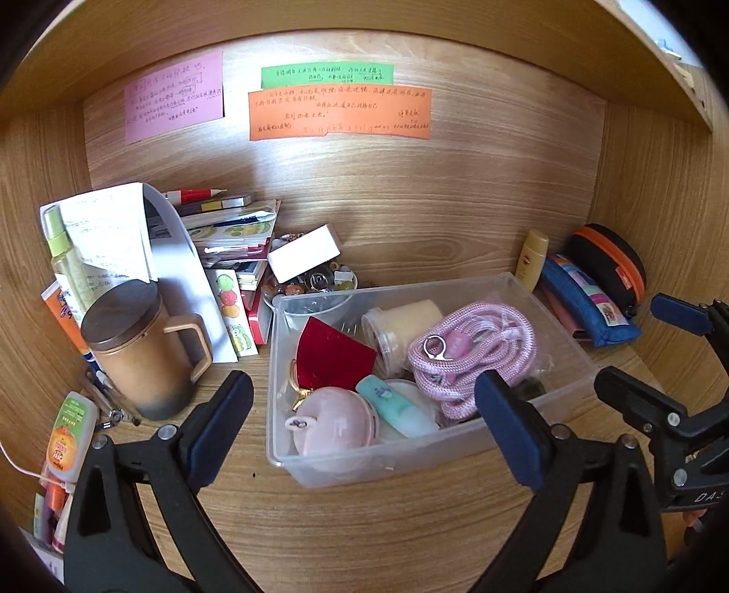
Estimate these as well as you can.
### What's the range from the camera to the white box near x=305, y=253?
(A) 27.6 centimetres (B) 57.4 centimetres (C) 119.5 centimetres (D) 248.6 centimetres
A

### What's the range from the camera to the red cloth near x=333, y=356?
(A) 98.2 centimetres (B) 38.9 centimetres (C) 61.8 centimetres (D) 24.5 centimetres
D

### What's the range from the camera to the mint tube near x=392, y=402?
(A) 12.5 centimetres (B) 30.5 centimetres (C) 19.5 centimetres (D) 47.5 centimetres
C

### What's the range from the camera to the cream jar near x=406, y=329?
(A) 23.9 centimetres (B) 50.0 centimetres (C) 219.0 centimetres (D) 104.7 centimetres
A

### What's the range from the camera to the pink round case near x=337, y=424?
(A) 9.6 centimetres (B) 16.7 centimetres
B

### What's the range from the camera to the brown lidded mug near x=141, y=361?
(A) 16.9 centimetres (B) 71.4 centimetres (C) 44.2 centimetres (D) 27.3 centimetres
A

